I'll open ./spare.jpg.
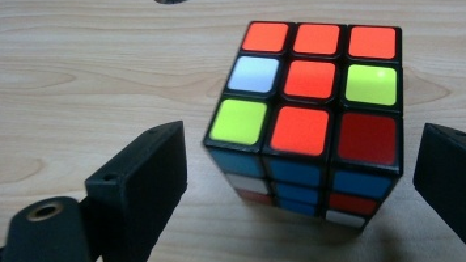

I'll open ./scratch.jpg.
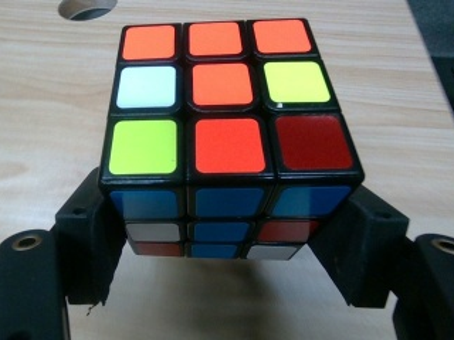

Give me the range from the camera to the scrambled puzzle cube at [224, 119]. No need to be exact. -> About 7cm.
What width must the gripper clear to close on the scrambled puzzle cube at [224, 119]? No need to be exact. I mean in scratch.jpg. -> About 5cm.
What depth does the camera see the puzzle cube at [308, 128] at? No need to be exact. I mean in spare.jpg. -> About 9cm.
